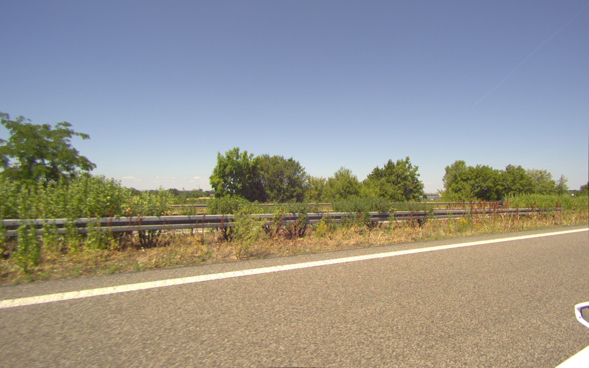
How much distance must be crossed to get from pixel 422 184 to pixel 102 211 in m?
47.9

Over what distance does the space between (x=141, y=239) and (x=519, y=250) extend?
954 centimetres

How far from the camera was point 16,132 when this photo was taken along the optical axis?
23.2 metres

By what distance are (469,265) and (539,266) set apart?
1.36 m

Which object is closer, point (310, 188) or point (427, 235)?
point (427, 235)

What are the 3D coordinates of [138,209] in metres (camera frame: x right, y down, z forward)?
(-3.57, 0.51, 6.81)

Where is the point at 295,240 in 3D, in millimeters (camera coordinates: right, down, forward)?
(-25, 1338, 7764)

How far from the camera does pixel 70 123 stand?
26.4 m

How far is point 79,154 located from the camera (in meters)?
25.1

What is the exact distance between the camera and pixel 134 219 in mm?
6530

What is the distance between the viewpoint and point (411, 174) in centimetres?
4801

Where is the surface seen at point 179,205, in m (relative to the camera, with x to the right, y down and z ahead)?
(-2.82, 0.44, 7.24)

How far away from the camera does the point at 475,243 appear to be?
827 cm

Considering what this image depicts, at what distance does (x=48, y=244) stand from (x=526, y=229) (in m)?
14.4

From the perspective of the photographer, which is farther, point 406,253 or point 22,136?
point 22,136

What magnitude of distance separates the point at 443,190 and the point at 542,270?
51.8 metres

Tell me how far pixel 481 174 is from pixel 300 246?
60527 millimetres

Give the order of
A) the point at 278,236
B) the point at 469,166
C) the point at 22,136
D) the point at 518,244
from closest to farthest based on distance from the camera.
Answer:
the point at 278,236
the point at 518,244
the point at 22,136
the point at 469,166

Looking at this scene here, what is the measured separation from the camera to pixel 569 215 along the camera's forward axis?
654 inches

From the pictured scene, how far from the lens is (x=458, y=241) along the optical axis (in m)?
8.53

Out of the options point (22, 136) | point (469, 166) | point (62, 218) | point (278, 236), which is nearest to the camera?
point (62, 218)

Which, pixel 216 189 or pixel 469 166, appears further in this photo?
pixel 469 166

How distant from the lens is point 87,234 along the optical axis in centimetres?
571
